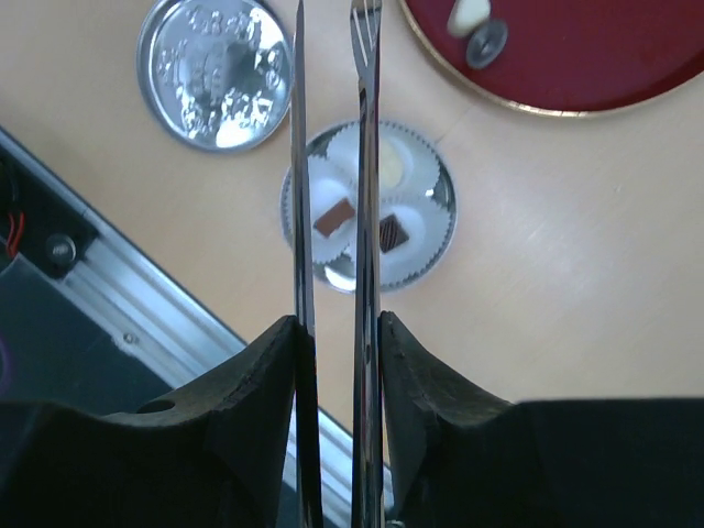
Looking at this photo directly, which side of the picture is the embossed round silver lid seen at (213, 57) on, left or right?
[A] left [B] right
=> A
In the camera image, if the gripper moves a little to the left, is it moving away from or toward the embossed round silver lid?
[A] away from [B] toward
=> B
